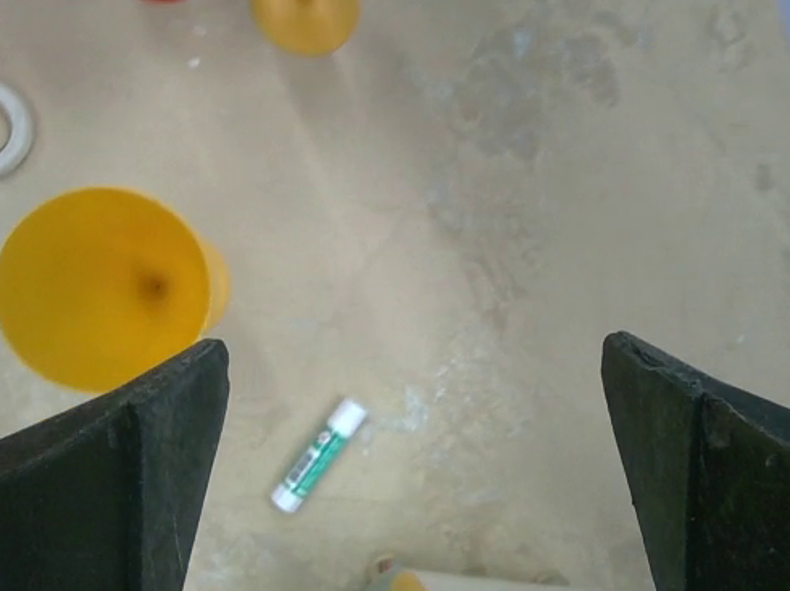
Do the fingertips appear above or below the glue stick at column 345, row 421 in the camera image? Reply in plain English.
The fingertips appear above the glue stick at column 345, row 421 in the camera image.
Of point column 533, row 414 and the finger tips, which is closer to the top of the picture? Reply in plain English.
The finger tips are closer to the top edge than point column 533, row 414.
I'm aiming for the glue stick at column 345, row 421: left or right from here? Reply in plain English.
That's left.
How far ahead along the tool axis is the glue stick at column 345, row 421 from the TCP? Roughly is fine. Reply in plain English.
Approx. 105mm.
